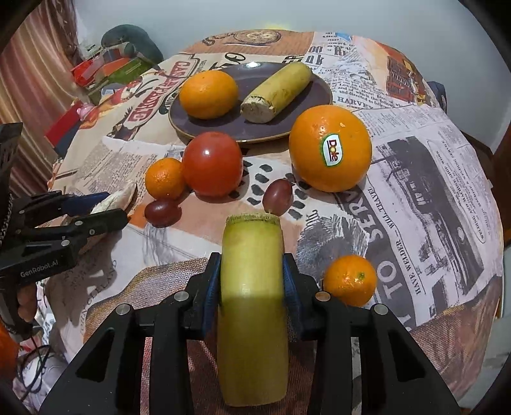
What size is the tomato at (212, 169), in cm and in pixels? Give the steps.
Physical span ≈ 4.8 cm
Endpoints: (212, 131), (212, 197)
Apparent span = 197 - 131 = 66 px
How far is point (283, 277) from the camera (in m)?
0.10
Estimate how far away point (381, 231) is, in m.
0.12
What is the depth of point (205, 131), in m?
0.18
